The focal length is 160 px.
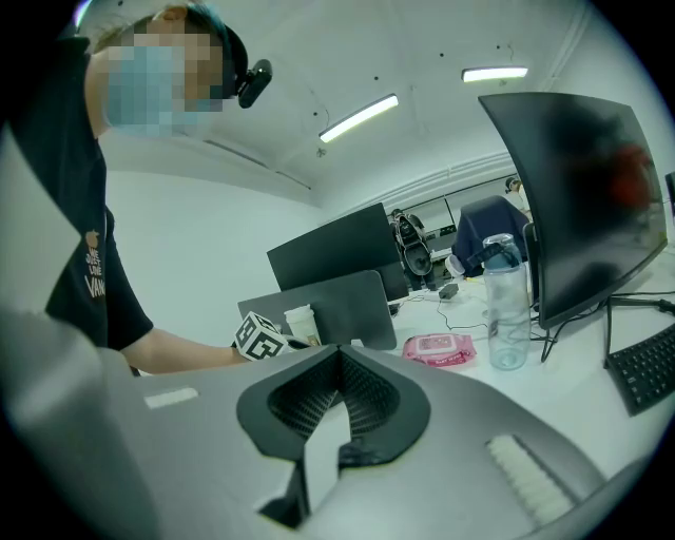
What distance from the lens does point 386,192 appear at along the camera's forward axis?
275.0 centimetres

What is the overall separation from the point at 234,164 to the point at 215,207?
1.012 meters

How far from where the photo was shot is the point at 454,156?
6.883 ft

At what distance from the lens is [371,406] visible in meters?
0.069

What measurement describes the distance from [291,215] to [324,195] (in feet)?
3.807

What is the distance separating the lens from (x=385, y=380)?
0.065 metres

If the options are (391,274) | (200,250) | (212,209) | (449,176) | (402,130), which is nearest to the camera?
(391,274)

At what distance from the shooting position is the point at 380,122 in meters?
2.211

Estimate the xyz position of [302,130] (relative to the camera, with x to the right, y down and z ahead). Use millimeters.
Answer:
(-641, -2326, 2176)

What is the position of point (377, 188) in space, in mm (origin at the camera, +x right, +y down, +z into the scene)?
(738, -1573, 2943)

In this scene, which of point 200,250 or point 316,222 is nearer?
point 200,250

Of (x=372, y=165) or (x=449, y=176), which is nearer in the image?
(x=449, y=176)

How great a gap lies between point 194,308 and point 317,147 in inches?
127.64

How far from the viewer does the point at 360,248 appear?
1.928 ft

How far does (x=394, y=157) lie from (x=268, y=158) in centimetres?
247.5

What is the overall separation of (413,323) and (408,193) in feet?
9.315

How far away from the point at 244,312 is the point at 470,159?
136.79 inches

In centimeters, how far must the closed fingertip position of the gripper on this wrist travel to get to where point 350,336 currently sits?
40.1

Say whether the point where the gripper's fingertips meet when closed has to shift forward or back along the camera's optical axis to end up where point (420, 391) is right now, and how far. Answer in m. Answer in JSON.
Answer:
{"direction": "back", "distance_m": 0.053}

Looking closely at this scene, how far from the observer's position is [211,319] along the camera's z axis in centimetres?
130.8

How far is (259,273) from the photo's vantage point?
196.3cm

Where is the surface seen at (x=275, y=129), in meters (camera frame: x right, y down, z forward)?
(-1.051, -2.262, 2.020)

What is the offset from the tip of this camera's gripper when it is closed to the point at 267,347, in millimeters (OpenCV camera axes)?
(-124, 92, 149)

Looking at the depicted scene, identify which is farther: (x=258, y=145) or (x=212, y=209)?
(x=258, y=145)

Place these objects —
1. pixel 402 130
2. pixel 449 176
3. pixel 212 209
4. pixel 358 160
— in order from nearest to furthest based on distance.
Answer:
pixel 212 209, pixel 449 176, pixel 402 130, pixel 358 160

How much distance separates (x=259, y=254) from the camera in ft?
6.723

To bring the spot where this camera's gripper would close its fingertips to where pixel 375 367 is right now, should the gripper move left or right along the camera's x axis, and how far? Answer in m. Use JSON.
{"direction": "right", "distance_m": 0.026}
